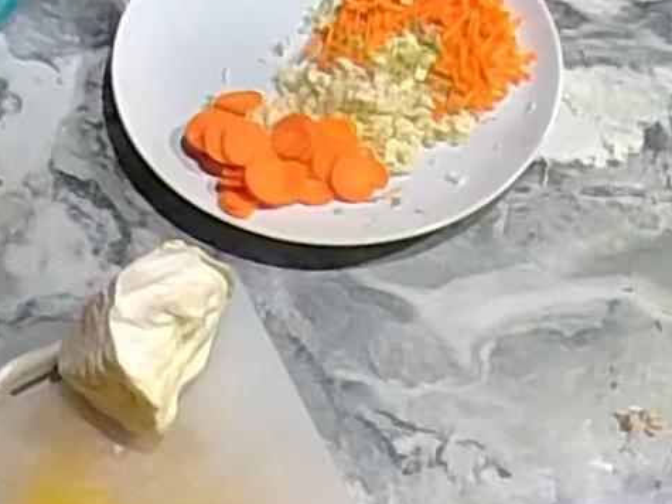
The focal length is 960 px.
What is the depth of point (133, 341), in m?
0.452
